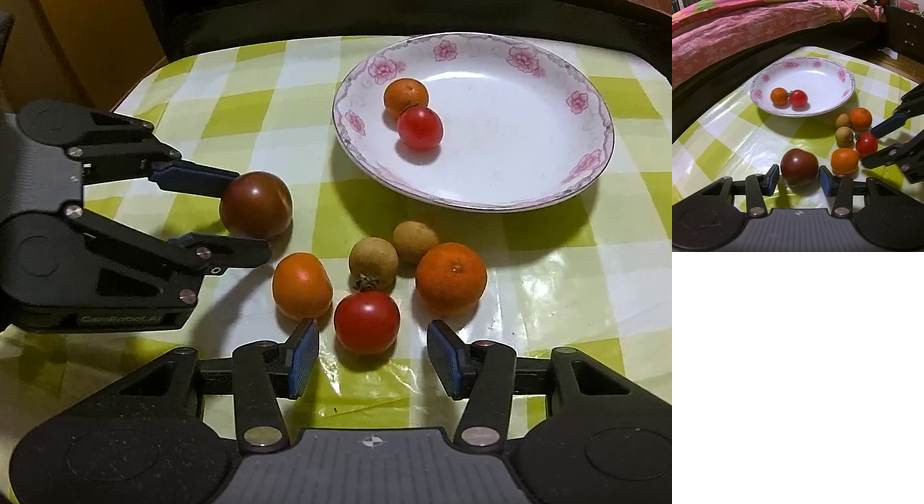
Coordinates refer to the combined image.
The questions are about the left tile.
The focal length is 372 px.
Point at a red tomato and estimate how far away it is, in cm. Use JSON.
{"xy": [366, 322], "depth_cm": 15.8}
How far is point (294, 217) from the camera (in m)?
0.22
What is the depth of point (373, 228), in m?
0.21
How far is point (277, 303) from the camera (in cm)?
17.7
